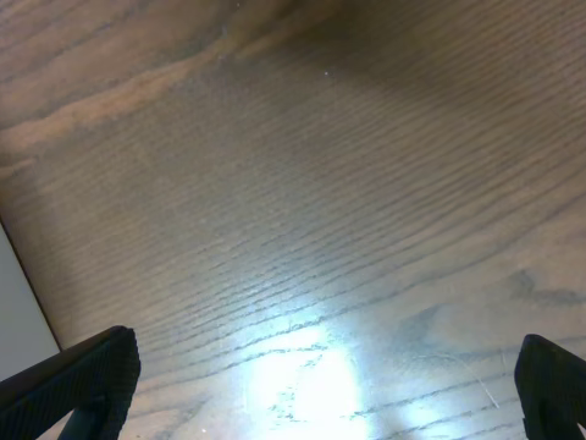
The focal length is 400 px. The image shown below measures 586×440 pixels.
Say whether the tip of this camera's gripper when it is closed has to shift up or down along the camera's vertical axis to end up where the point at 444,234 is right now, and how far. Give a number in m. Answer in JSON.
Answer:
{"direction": "up", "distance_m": 0.026}

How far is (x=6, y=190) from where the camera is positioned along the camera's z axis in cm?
25.5

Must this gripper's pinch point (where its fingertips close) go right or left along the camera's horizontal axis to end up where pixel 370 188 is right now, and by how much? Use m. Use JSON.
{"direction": "right", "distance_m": 0.039}

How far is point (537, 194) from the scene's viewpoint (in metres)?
0.22

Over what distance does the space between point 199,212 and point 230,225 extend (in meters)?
0.02

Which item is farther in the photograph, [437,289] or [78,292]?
[78,292]

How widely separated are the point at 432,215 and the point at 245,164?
0.11 meters

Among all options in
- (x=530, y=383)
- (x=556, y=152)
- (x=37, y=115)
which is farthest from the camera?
(x=37, y=115)

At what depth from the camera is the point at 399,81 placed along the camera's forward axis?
219mm

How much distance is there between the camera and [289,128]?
0.755 ft

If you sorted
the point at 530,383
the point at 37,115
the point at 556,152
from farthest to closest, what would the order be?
1. the point at 37,115
2. the point at 556,152
3. the point at 530,383

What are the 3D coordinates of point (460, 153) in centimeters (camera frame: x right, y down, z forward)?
(9.7, -3.8, 22.1)

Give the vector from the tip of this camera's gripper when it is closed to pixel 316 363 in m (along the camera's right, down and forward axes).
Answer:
(0.009, 0.056, 0.155)

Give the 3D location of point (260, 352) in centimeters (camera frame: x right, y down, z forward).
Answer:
(-2.0, 8.4, 25.3)

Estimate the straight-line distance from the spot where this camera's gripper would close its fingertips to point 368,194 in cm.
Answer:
14.9

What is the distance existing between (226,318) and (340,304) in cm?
7.2

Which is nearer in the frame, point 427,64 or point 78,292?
point 427,64

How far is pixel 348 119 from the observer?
0.23 m

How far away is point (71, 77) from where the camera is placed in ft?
0.79

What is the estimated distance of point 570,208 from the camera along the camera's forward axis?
21.8cm

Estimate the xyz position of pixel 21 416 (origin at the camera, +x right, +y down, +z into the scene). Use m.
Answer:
(-0.043, 0.031, 0.066)

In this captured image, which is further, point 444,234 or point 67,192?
point 67,192

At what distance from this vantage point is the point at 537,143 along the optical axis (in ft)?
0.71

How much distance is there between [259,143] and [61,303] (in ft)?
0.54

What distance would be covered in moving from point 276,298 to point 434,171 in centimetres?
12.1

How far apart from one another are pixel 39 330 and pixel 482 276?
0.907 feet

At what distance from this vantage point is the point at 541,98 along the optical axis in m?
0.21
